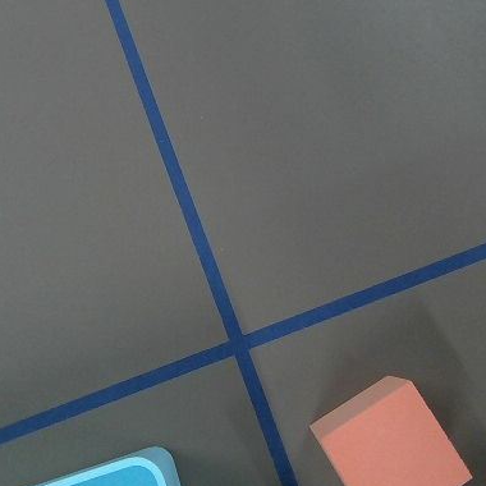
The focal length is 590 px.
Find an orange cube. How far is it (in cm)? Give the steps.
Location: (395, 461)
Edges: (342, 483), (438, 423)
Span in the image = √((438 − 342)² + (483 − 423)²) = 113 px
Actual span ≈ 6.5 cm
Depth = focal length × actual span / span in the image = 590 × 6.5 / 113 = 33.9 cm
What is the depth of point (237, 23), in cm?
46.6
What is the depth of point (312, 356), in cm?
41.0
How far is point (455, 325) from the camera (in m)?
0.412
